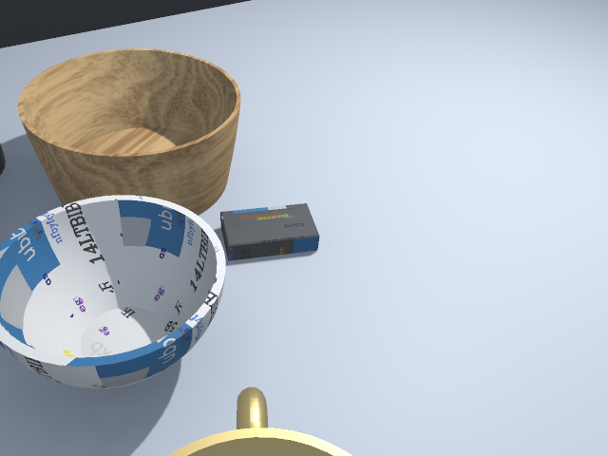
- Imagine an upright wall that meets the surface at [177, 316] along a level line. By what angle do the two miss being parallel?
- 42 degrees.
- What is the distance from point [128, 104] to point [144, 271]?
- 16.7 centimetres.
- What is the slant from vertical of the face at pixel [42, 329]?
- 35 degrees.
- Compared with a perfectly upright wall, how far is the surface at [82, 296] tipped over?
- 40 degrees.
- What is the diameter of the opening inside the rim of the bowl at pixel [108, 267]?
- 9.6 centimetres.
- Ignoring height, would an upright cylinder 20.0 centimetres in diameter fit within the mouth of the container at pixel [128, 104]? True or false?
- False.
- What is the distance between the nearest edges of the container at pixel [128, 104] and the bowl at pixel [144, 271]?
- 2.4 centimetres.
